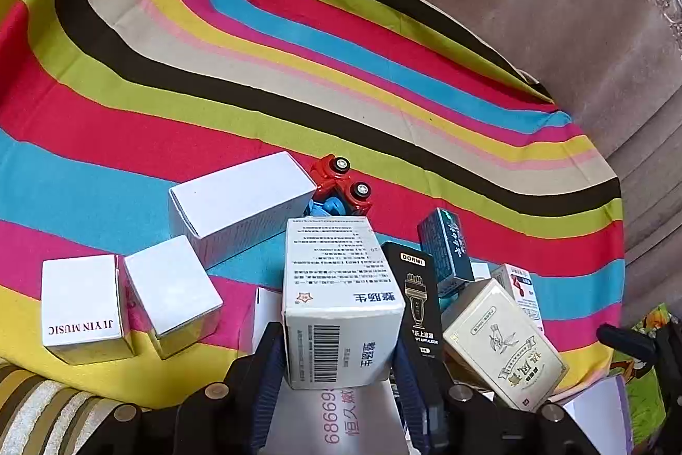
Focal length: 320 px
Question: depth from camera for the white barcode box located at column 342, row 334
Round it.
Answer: 10 centimetres from the camera.

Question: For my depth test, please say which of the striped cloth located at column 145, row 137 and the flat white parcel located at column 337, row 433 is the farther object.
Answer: The striped cloth is the farther one.

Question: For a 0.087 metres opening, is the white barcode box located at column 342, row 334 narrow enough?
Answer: yes

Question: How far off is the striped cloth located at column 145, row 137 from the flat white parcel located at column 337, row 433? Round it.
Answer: 24 centimetres or so.

